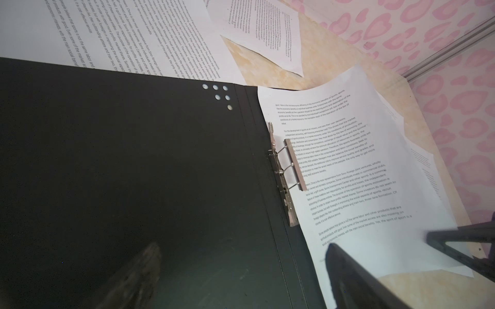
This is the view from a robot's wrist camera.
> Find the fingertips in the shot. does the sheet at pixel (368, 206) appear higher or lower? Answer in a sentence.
The sheet at pixel (368, 206) is higher in the shot.
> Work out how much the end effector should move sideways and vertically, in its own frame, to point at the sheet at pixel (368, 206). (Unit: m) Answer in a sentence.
It's 0.188 m right and 0.089 m down in the gripper's frame.
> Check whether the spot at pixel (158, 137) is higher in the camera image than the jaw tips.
Yes.
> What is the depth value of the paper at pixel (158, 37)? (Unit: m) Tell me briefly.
Its depth is about 0.230 m.
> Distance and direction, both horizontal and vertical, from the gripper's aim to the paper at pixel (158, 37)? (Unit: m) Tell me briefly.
Jog 0.106 m left and 0.114 m up.
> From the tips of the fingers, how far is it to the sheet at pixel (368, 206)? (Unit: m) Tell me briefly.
It measures 0.245 m.
